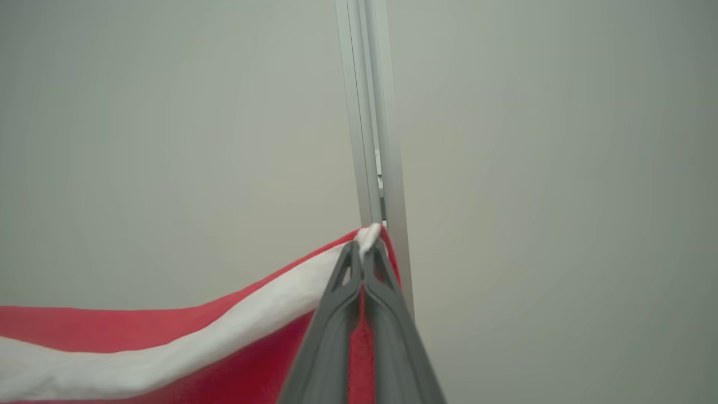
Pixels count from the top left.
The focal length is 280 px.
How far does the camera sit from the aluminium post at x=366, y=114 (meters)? 0.43 meters
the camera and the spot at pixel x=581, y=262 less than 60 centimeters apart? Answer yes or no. yes
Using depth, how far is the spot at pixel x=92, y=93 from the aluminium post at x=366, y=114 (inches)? 20 inches
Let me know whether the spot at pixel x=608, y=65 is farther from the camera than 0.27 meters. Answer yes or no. yes
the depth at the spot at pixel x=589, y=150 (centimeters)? 38 centimeters
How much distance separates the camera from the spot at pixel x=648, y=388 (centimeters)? 40 centimeters
